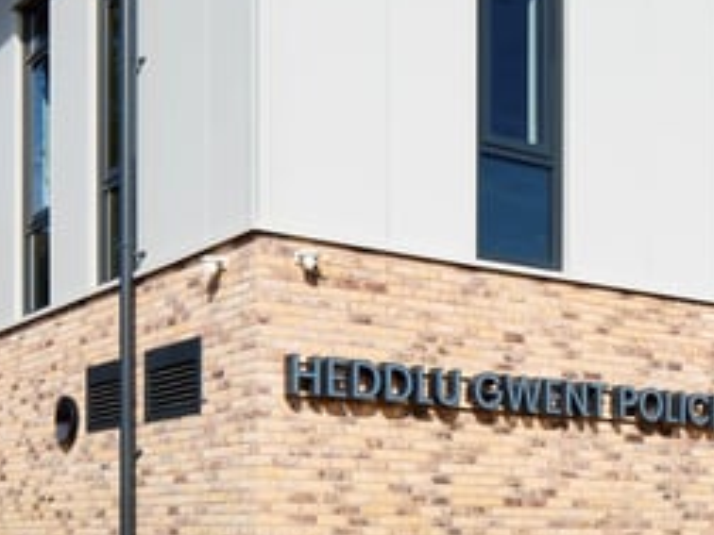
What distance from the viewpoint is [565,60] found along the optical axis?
13.4 meters

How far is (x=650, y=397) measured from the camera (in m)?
13.7

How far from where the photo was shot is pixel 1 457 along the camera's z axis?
1746cm

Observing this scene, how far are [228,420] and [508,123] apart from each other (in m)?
3.50

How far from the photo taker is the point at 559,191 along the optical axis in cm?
1335

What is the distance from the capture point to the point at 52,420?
15833 millimetres

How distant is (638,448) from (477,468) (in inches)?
71.7

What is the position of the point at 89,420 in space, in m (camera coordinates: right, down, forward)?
(-2.52, 1.43, 14.92)

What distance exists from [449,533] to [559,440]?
4.56 feet

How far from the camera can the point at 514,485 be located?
12.8 metres

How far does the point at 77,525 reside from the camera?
1505cm

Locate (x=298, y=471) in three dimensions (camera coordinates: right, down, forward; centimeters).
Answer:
(-42, 150, 1164)

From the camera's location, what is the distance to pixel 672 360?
13946 mm

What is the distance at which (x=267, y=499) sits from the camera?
11.5m

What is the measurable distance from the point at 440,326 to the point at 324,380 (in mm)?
1193

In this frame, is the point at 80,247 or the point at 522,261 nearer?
the point at 522,261

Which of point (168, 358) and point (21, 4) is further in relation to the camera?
point (21, 4)

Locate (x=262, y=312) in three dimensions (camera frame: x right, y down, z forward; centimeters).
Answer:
(-70, 33, 1158)

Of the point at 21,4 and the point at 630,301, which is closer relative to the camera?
the point at 630,301

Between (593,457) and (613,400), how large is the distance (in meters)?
0.52

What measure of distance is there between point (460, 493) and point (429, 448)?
1.60 feet
